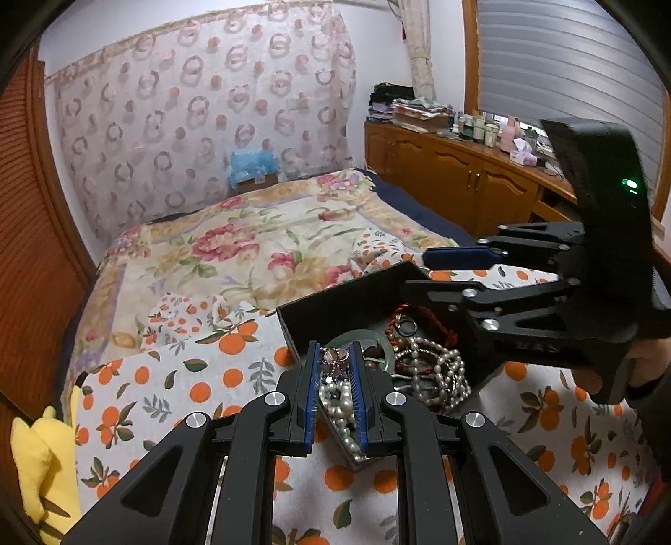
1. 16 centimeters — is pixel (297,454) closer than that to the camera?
yes
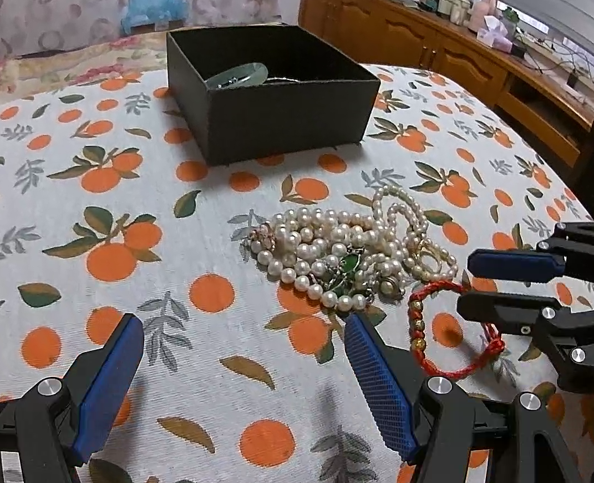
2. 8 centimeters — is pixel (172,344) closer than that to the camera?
no
